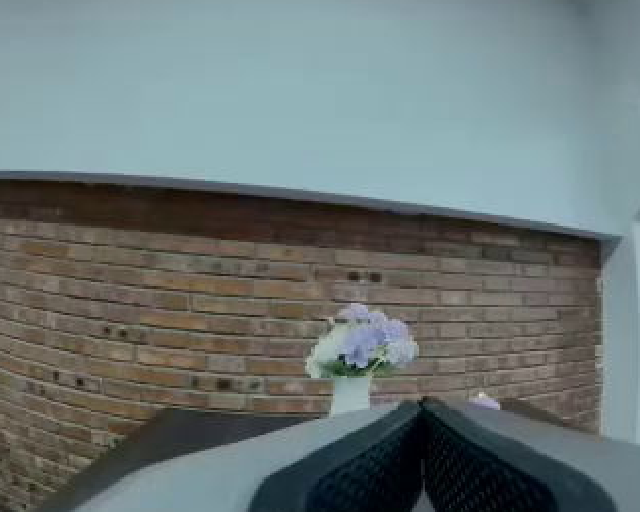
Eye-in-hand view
Depth reading at the point at [307, 320]?
Roughly 95.1 cm.
Tell me the depth offset from the point at [342, 429] to the point at [246, 389].
About 82.7 cm further away.
What is the distance between the camera and the point at [515, 354]?
93.4 cm, roughly.
How far away does the point at [248, 202] sit from the point where this was shot?
Roughly 100.0 cm.
I want to know how far the point at [175, 41] is from the camera.
Estimated at 92.5 cm.
